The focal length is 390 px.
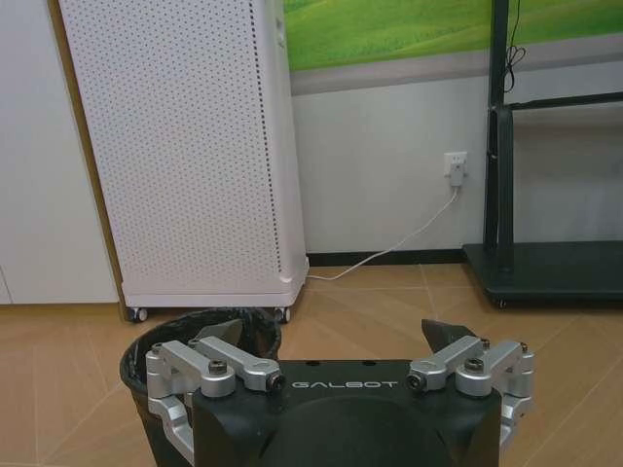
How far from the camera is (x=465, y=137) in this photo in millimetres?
1393

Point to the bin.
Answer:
(140,372)

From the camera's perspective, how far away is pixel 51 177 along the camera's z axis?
1.14 meters

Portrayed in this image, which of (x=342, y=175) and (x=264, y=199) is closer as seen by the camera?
(x=264, y=199)

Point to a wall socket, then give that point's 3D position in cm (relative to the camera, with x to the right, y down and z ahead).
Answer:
(455,165), at (51.9, -27.0, 140.2)

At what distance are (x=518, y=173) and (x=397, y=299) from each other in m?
0.66

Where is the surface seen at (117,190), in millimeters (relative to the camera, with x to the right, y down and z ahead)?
(-579, -146, 1125)

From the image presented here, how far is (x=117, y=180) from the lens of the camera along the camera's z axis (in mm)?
1117

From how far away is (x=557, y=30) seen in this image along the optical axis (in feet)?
4.11

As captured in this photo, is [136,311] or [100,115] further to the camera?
[136,311]

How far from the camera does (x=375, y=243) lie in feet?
5.12

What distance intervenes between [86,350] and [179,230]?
17.26 inches

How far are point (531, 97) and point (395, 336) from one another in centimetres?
96.0

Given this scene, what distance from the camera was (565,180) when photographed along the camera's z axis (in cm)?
138.4

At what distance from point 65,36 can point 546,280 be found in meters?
1.51

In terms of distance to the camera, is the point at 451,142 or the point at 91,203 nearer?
the point at 91,203

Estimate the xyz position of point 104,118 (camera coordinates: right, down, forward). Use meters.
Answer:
(-0.586, -0.341, 1.067)

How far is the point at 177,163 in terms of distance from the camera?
107.2 cm

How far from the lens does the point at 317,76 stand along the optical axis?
1408 mm
